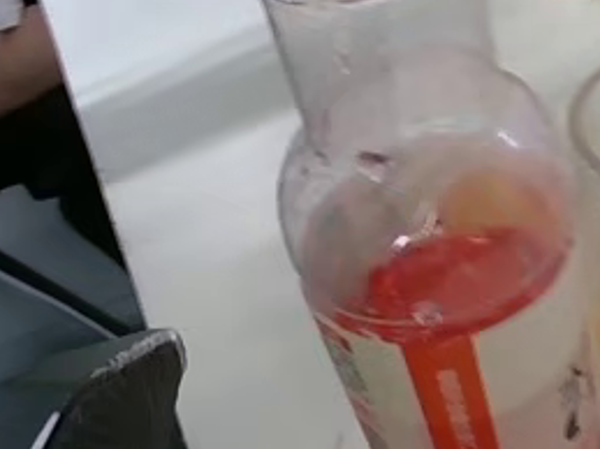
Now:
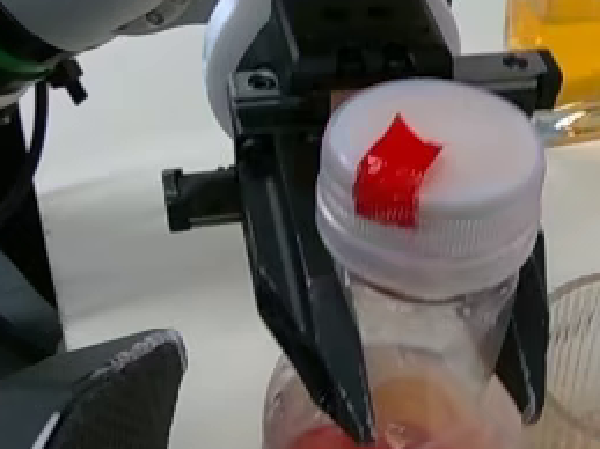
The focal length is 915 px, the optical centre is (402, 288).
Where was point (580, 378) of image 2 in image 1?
out of view
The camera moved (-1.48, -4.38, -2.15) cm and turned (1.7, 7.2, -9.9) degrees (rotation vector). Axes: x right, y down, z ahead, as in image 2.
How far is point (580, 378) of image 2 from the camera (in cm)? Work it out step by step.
Match in image 1: out of view, so can't triangulate
Estimated depth ≈ 28.5 cm
